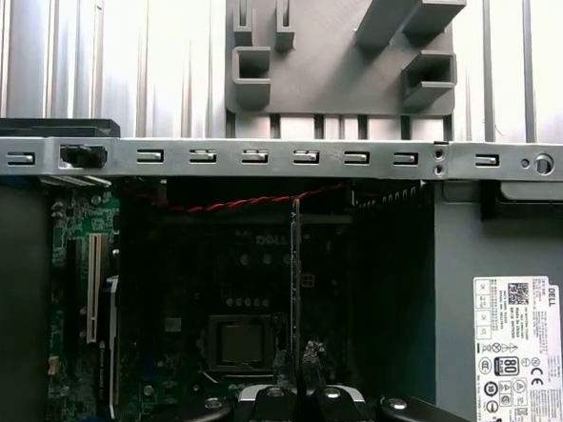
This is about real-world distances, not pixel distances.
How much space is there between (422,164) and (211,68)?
0.770ft

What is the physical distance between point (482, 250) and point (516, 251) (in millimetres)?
17

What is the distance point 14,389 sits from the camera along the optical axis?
25.8 centimetres

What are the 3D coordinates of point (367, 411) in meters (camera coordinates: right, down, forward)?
(0.025, 0.058, 0.108)

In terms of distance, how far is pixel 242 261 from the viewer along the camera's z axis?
30.5 centimetres

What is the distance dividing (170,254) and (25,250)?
0.106 m

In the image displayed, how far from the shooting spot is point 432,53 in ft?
1.000

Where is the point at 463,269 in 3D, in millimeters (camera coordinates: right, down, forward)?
(86, 28, 179)

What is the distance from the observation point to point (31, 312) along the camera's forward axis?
279 millimetres

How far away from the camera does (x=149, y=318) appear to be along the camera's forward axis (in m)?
0.288

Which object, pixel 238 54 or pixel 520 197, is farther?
pixel 238 54

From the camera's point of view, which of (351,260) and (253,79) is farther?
(351,260)

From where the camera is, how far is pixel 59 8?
0.329 metres

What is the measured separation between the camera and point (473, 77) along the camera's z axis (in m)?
0.353

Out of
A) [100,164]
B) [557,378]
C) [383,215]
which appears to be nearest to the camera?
[100,164]

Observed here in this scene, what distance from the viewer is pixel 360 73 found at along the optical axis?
1.117ft

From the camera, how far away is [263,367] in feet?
0.994

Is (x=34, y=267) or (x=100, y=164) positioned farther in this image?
(x=34, y=267)

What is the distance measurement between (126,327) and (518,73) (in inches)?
15.70

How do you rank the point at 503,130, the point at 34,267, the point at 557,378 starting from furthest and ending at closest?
the point at 503,130 → the point at 34,267 → the point at 557,378

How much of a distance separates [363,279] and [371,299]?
2.5 centimetres

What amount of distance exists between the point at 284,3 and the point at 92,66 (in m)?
0.175

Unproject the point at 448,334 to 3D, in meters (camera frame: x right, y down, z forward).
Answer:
(0.078, 0.058, 0.177)
